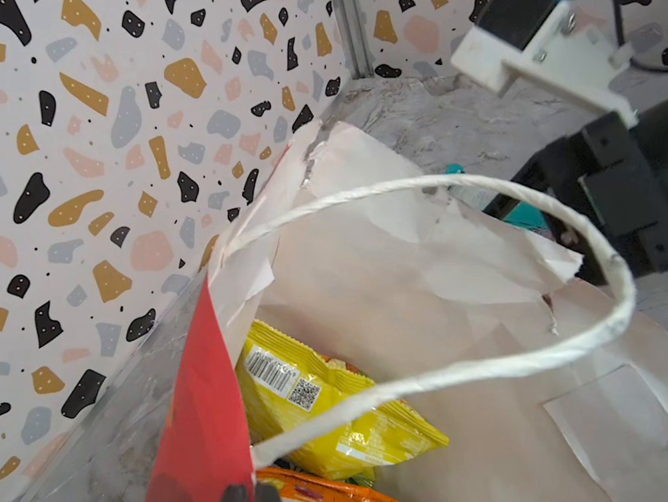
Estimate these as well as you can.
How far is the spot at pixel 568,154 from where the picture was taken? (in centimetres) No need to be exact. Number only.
23
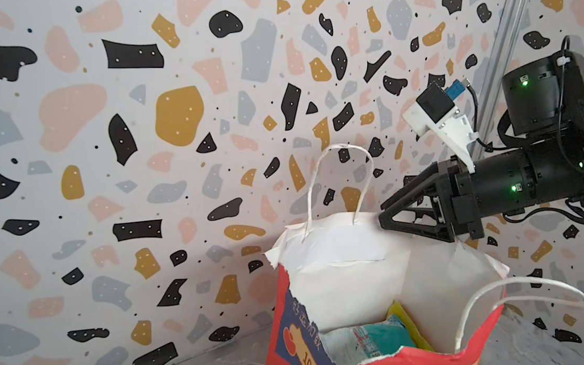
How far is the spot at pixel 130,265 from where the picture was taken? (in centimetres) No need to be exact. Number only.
45
